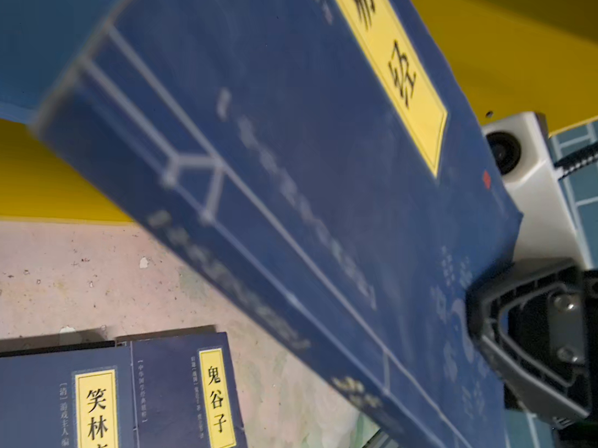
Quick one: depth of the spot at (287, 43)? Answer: 78 mm
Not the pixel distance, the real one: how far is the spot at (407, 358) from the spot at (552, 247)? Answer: 146 mm
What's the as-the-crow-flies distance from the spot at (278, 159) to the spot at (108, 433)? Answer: 263 mm
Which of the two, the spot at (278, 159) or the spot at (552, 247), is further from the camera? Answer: the spot at (552, 247)
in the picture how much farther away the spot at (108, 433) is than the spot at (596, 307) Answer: 39 mm
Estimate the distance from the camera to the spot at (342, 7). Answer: 108 mm
